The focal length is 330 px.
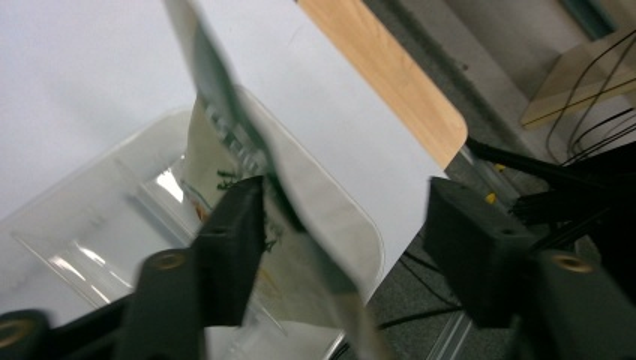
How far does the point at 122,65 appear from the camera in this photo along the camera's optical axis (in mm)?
231

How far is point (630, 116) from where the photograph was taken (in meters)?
1.147

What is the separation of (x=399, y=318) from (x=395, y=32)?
98.0 cm

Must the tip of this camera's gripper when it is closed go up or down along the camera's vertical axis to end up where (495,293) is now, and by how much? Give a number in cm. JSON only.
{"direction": "down", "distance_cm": 1.8}

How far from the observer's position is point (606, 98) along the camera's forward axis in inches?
41.24

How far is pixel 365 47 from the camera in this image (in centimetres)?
34.3

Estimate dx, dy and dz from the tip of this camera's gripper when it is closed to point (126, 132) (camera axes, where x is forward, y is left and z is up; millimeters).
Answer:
(109, 139, 39)

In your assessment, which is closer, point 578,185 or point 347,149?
point 347,149

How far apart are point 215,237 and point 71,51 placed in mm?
233

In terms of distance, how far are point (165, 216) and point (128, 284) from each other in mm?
46

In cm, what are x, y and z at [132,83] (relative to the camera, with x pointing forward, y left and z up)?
(23.1, 13.2, 6.9)

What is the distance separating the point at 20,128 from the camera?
20.1 cm

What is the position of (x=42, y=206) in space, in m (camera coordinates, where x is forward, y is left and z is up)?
(0.195, 0.166, -0.016)

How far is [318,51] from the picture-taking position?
0.972 ft

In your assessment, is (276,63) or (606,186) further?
(606,186)

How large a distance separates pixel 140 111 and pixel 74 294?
12.3 cm

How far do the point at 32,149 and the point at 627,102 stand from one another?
5.060 feet

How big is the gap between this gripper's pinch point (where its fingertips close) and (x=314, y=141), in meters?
0.164

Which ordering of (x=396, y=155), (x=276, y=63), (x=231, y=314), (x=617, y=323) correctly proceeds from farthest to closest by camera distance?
(x=396, y=155) > (x=276, y=63) > (x=231, y=314) > (x=617, y=323)

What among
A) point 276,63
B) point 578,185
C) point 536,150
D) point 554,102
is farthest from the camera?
point 536,150

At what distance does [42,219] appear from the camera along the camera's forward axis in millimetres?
193

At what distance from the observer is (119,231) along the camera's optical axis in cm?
20.6

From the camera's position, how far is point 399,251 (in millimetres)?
278

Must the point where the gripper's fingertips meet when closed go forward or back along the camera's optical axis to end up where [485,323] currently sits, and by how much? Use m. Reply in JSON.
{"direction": "back", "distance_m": 0.039}

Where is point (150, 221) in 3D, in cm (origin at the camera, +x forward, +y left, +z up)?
(21.4, 11.0, -2.8)

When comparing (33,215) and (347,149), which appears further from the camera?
(347,149)

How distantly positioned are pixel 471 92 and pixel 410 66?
3.418 feet
